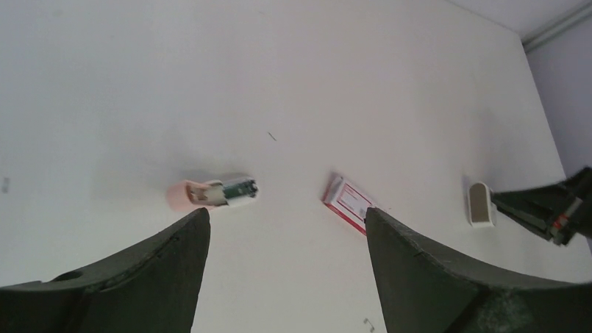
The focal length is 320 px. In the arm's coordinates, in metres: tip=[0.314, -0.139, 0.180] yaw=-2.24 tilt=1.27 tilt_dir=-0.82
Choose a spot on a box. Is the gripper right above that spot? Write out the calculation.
Box: at (347, 200)
Going straight down, the gripper lands at: (209, 254)
Error right in the picture ≈ 0.146 m
Error up in the picture ≈ 0.067 m
Picture right, in the arm's axes = (cos(yaw), sin(yaw)) = (cos(-2.24), sin(-2.24)) = (-0.620, -0.784)
Picture up, in the arm's axes = (-sin(yaw), cos(yaw)) = (0.784, -0.620)
Move = error right × picture right + error up × picture up = 0.146 × (-0.620, -0.784) + 0.067 × (0.784, -0.620) = (-0.038, -0.156) m
Goal = tip + move = (0.314, -0.139) + (-0.038, -0.156) = (0.276, -0.295) m
Length of the move = √((-0.038)² + (-0.156)²) = 0.161 m
Lined up (within 0.02 m)? 0.161 ≥ 0.02, so no
